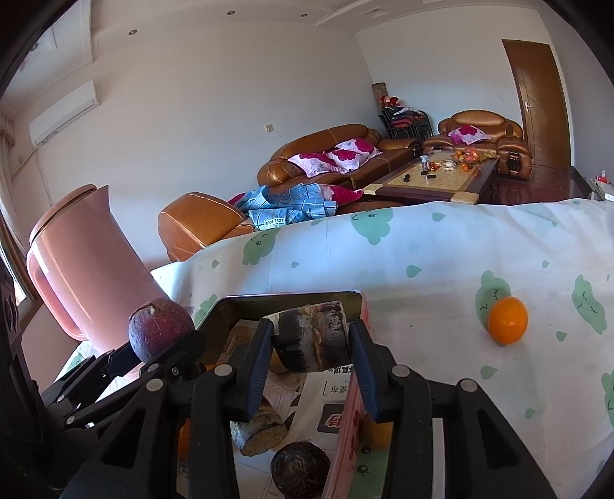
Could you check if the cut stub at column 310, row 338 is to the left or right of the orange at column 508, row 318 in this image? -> left
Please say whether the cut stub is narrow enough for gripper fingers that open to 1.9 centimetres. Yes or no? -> no
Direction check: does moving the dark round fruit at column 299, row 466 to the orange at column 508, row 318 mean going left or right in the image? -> right
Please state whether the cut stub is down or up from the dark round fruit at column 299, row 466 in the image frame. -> up
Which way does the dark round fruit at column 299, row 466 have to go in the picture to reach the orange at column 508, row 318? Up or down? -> up
